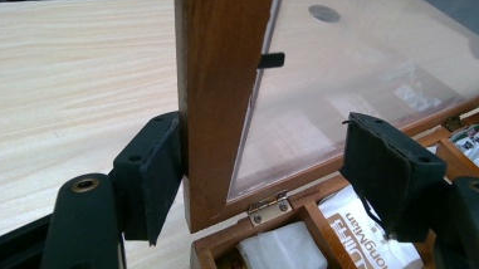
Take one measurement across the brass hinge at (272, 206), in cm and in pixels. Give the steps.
Actual size ~ 2.3 cm
Edge pixels: (250, 216), (287, 201)
Apparent size = sqrt((287 - 250)**2 + (216 - 201)**2) = 40 px
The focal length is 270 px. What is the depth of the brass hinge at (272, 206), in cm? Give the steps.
Distance from the camera = focal length * actual size / apparent size = 270 * 2.3 / 40 = 15.5 cm
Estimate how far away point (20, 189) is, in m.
0.179
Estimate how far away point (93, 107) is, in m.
0.230
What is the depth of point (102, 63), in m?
0.265
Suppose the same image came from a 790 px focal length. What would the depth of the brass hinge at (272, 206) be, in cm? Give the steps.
Distance from the camera = focal length * actual size / apparent size = 790 * 2.3 / 40 = 45.4 cm
